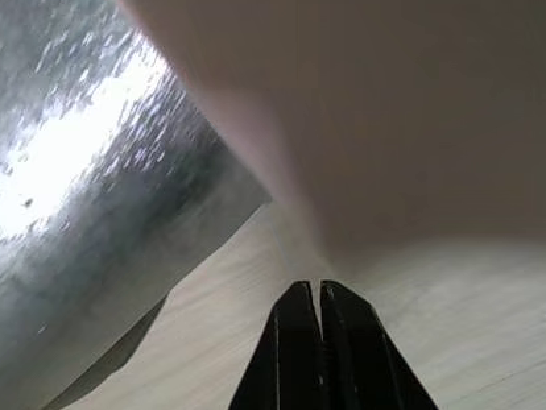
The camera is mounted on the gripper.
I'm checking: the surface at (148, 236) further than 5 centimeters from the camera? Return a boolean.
true
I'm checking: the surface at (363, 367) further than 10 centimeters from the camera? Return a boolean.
false
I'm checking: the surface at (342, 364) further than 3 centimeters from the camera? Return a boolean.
true
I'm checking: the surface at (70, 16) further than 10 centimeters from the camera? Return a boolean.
false
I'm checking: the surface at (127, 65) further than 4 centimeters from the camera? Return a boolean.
true
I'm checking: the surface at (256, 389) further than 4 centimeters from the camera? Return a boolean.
true
